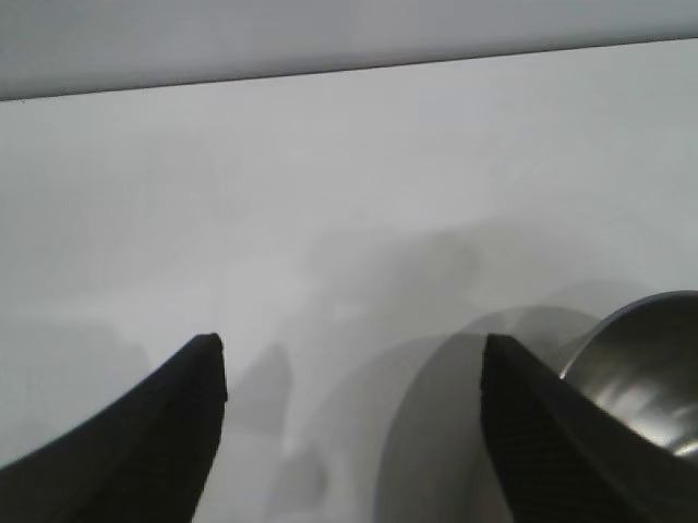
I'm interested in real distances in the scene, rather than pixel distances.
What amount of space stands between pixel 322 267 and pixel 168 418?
0.20 meters

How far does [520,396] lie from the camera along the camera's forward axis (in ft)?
0.33

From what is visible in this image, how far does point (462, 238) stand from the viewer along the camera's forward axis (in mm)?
332

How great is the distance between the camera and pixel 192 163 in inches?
11.14

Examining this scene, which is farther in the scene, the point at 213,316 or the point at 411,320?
the point at 411,320

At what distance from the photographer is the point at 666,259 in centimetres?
38.8

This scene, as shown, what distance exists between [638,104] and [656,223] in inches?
3.95

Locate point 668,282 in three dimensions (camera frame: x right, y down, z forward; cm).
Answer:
(21.0, 2.4, 38.2)

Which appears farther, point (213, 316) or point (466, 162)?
point (466, 162)

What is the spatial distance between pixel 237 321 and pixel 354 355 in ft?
0.20

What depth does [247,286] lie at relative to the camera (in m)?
0.27

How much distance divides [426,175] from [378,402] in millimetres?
136

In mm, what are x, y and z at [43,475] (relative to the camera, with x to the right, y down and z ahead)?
(-38, 28, 70)

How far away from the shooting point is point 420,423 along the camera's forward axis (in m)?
0.29

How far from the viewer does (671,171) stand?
419mm

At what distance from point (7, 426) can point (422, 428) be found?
18.3 centimetres

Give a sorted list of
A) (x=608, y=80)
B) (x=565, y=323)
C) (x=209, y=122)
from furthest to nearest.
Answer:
(x=608, y=80) → (x=565, y=323) → (x=209, y=122)

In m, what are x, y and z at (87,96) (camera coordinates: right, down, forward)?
(-0.129, -0.073, 0.273)

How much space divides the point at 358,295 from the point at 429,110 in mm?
133

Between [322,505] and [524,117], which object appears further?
[524,117]

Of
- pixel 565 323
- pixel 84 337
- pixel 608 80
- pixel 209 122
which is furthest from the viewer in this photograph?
pixel 608 80

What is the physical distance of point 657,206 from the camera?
40.1cm

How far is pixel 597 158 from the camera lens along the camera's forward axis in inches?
15.61
